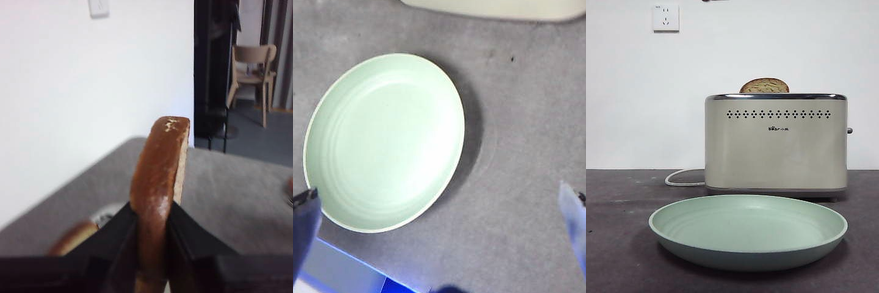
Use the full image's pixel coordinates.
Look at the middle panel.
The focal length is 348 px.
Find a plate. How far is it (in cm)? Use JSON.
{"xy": [383, 139], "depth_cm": 39.5}
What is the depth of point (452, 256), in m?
0.334
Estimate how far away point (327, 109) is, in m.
0.417
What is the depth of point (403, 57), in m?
0.394
